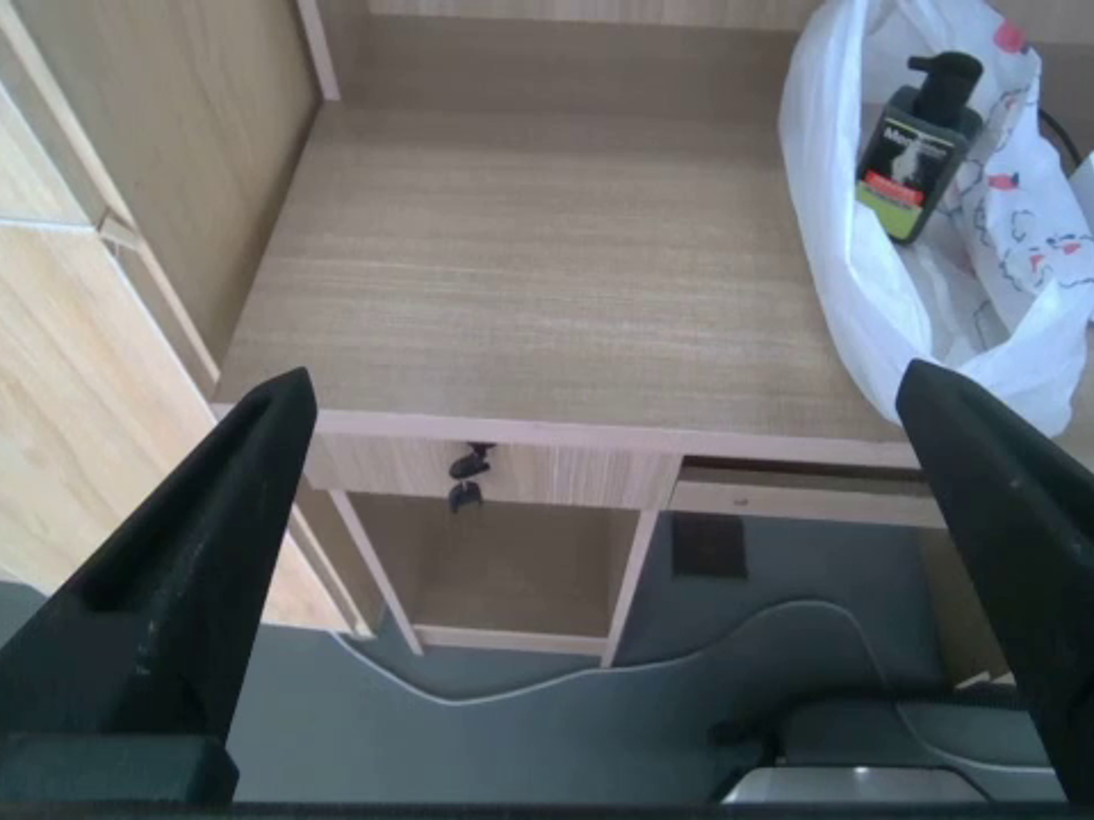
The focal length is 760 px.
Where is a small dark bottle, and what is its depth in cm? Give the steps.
Position in the image: (926, 133)
Edge pixels: (878, 121), (960, 162)
Apparent size = √((960 − 878)² + (162 − 121)²) = 92 px
Real size ≈ 6.1 cm
Distance = focal length × real size ÷ apparent size = 760 × 6.1 ÷ 92 = 50.4 cm
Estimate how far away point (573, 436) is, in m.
0.493
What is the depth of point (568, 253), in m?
0.566
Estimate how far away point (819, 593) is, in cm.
116.5
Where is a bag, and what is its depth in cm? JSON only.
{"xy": [972, 299], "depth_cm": 54.0}
